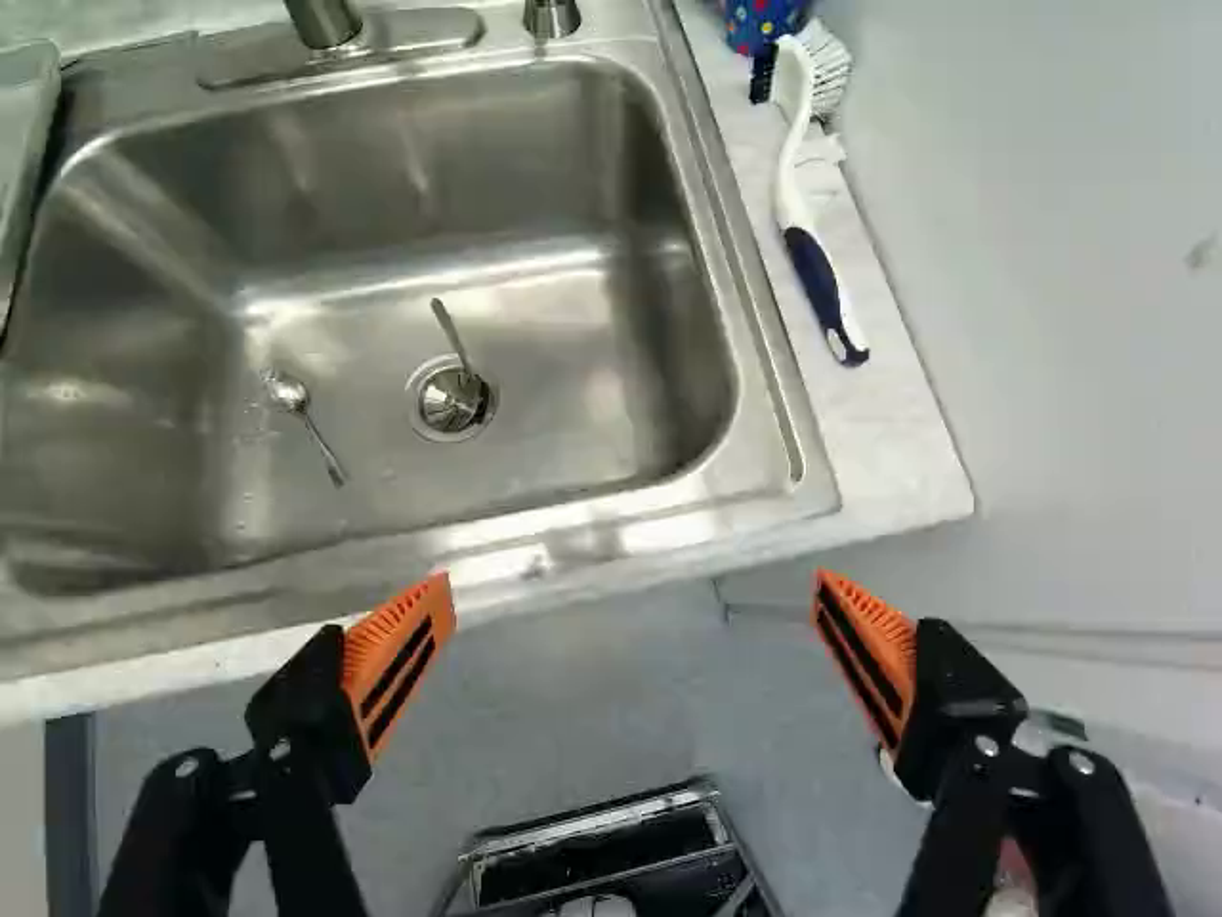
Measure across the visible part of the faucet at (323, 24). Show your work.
True size ≈ 5.3 cm
Edge pixels: (294, 24), (361, 24)
Apparent size = 361 - 294 = 67 px
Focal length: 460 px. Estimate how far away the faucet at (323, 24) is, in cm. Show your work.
Distance = focal length · true size / apparent size = 460 · 5.3 / 67 = 36.4 cm
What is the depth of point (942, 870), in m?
0.081
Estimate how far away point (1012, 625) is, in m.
0.296
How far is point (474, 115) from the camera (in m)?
0.419
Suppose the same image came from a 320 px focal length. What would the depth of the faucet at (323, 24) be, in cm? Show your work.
Distance = focal length · true size / apparent size = 320 · 5.3 / 67 = 25.3 cm
